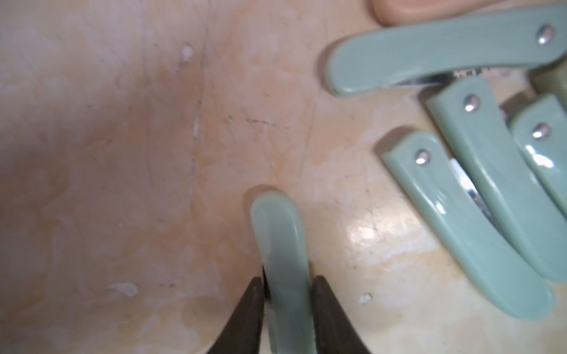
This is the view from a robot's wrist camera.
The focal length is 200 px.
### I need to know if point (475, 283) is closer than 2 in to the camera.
no

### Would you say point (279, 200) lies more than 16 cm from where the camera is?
no

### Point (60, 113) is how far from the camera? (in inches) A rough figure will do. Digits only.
4

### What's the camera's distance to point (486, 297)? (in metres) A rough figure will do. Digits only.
0.09

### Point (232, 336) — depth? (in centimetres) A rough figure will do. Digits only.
6

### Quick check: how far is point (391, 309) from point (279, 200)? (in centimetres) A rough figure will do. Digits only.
8

